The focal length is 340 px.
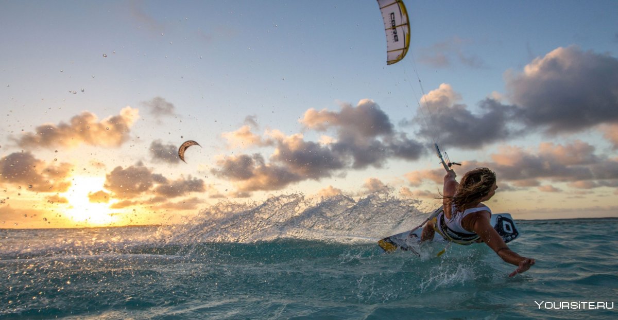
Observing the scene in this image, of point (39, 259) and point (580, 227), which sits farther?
point (580, 227)

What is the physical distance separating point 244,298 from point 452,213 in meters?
3.29

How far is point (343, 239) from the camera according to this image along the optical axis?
9.64 meters

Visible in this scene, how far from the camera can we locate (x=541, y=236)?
11625 millimetres

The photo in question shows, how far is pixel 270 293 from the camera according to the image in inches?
187

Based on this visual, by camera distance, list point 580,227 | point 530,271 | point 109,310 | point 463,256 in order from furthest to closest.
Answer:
point 580,227, point 463,256, point 530,271, point 109,310

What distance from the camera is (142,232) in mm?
13508

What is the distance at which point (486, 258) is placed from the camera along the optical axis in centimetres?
744

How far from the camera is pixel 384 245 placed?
309 inches

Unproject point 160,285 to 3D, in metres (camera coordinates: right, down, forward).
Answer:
(-2.20, 1.87, 5.09)

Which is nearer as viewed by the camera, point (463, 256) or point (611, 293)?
point (611, 293)

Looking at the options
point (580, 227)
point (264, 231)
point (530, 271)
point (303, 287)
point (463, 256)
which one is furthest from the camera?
point (580, 227)

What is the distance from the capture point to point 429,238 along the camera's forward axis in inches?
275

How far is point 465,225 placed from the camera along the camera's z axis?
484cm

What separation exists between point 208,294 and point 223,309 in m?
0.80

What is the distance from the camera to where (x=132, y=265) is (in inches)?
259

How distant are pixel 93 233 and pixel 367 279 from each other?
28.8 metres

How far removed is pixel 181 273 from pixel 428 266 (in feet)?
14.5

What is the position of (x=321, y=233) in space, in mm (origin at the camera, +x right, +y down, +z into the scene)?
(377, 2287, 10688)

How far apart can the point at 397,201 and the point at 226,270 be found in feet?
24.5

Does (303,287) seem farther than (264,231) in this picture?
No

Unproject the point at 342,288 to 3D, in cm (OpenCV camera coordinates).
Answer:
(48, 185, 492)

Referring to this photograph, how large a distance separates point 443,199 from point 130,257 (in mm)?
6655
